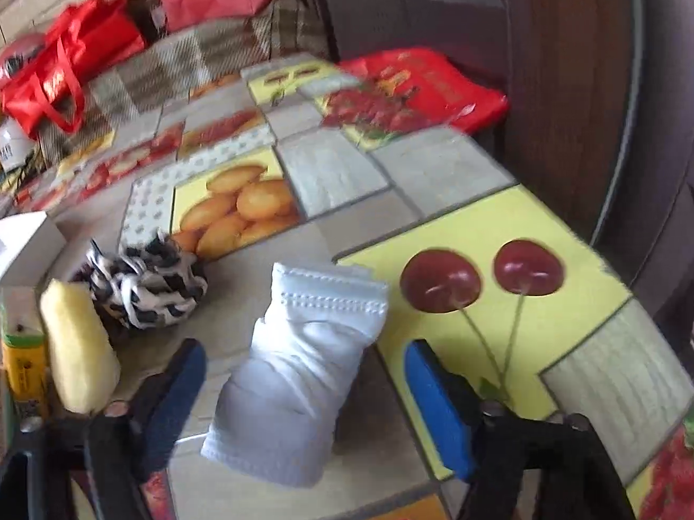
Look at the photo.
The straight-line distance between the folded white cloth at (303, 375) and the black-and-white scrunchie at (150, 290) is 0.09 m.
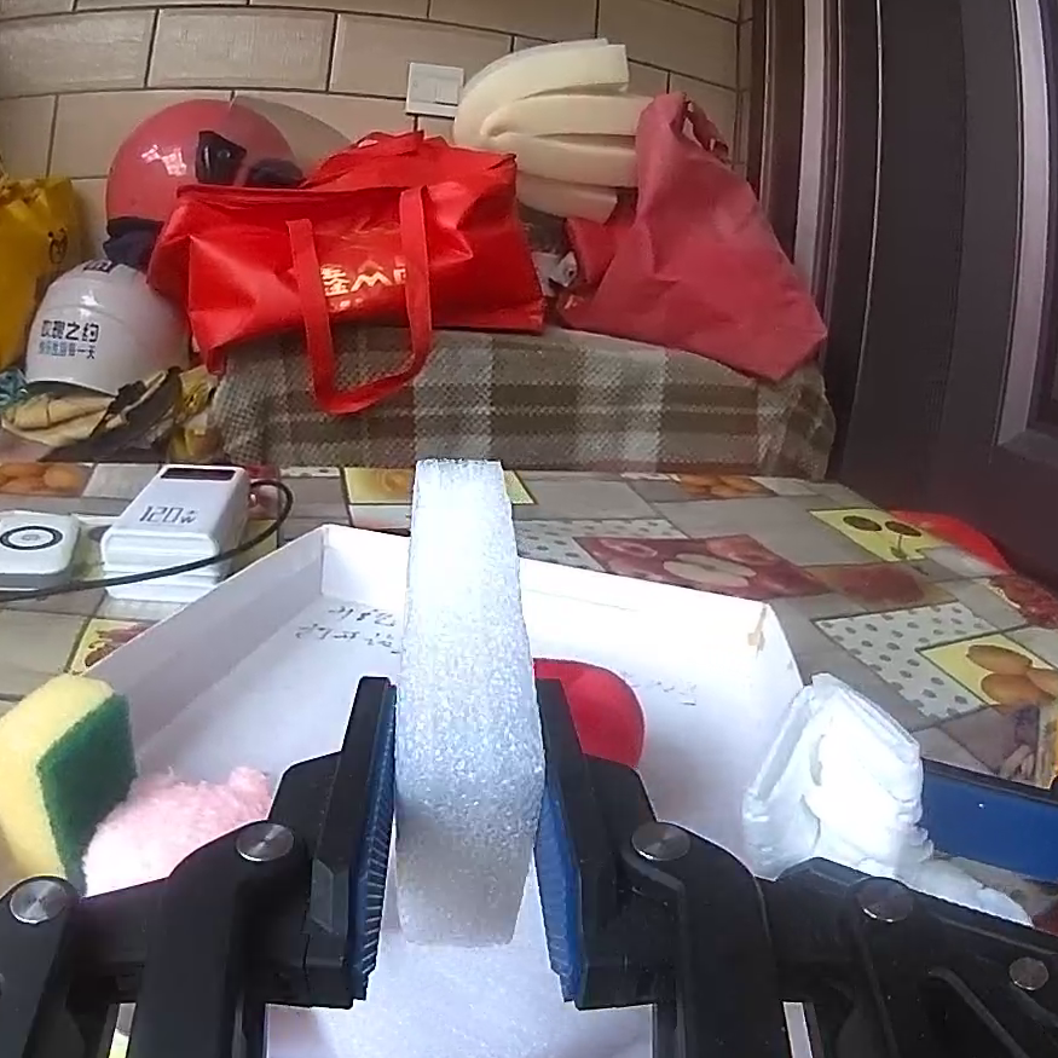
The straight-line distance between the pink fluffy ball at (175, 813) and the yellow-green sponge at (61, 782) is 0.03 m.
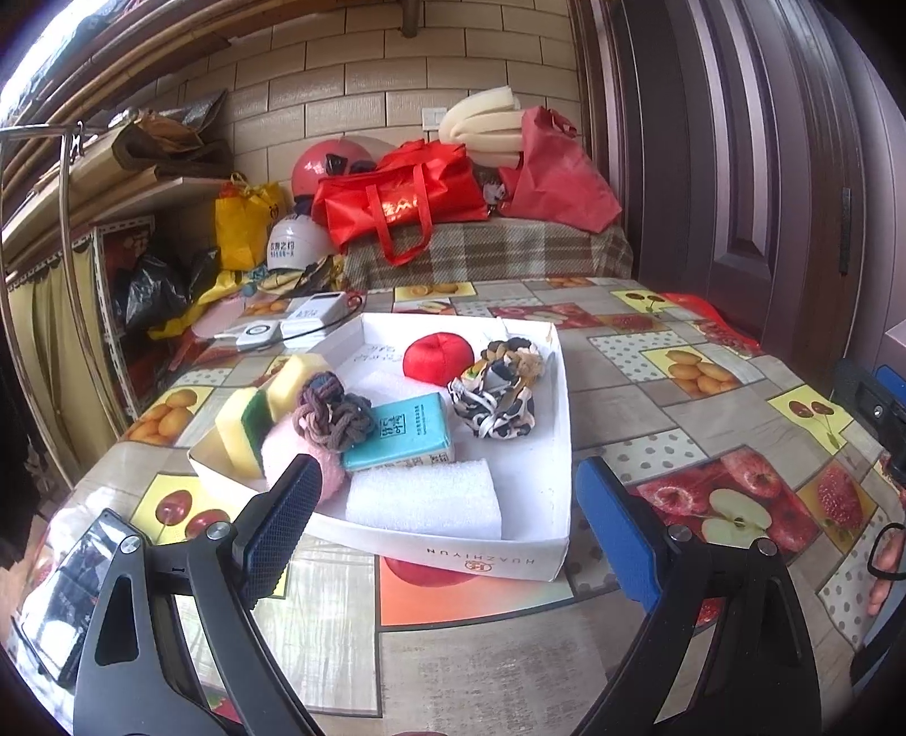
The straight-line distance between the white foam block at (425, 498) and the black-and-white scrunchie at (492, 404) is 0.09 m.
